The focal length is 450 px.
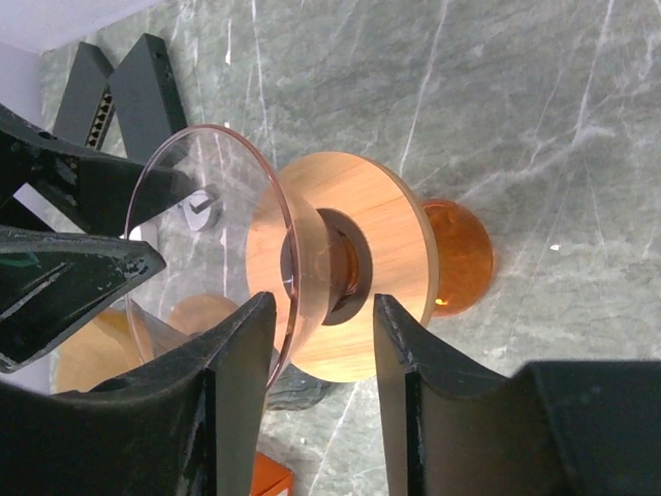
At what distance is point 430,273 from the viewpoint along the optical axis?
0.654ft

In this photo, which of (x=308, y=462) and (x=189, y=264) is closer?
(x=189, y=264)

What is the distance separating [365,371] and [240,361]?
13.7 cm

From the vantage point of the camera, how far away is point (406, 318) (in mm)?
113

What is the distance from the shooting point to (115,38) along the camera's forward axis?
0.626 metres

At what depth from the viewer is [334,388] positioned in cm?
41.7

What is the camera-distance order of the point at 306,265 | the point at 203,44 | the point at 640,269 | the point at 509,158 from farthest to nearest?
the point at 203,44 > the point at 509,158 > the point at 640,269 > the point at 306,265

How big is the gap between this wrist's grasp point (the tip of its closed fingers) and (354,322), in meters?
0.079

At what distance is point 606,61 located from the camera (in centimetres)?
27.1

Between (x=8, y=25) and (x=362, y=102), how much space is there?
0.656m

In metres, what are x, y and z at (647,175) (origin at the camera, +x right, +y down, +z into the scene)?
(0.190, -0.044, 0.261)

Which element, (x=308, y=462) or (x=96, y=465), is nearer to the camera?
(x=96, y=465)

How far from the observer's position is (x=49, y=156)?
9.15 inches

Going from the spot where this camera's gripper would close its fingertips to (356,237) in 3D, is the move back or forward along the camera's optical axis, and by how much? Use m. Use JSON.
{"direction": "forward", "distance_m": 0.071}

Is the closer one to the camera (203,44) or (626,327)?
(626,327)

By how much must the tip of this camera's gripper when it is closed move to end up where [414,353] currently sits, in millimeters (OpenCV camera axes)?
(19, 3, -60)

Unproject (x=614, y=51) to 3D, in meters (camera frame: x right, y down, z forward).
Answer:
(0.174, -0.121, 0.268)

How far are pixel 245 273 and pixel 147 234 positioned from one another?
0.155 ft

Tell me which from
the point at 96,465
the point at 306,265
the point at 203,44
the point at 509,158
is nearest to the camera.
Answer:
the point at 96,465

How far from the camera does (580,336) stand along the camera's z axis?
28.8cm

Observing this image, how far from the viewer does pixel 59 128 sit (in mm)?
690

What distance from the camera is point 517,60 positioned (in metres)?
0.302

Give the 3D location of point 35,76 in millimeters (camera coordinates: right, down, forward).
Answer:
(-526, -304, 802)

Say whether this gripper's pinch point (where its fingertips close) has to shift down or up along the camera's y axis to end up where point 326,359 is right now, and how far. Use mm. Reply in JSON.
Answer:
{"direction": "down", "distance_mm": 41}

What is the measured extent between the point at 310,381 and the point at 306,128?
0.230 metres

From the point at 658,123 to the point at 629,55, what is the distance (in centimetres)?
4.5

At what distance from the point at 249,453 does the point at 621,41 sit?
307 millimetres
